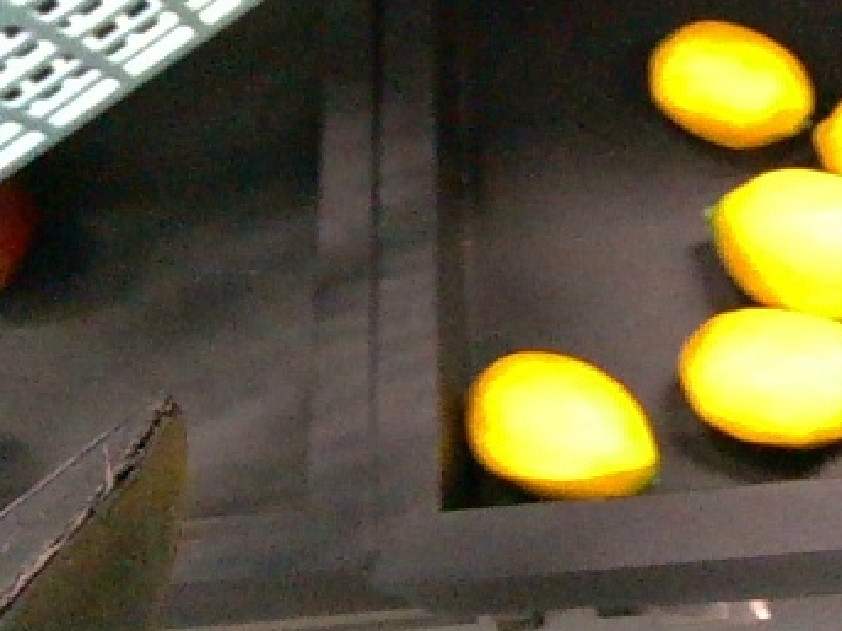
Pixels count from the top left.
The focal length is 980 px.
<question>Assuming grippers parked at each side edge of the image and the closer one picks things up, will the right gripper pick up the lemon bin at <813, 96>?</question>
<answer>Yes</answer>
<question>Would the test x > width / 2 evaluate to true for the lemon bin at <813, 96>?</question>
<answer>Yes</answer>
